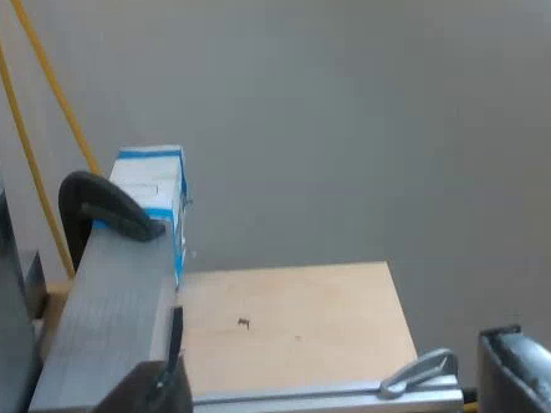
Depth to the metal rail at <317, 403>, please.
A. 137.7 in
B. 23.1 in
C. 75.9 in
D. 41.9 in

B.

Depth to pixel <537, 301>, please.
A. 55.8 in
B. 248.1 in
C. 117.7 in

A.

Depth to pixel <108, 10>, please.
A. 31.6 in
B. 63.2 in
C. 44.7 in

C.

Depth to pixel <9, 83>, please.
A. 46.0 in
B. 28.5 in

A.

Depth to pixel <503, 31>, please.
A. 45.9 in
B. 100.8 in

A.

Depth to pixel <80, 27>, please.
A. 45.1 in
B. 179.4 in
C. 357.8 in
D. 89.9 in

A.

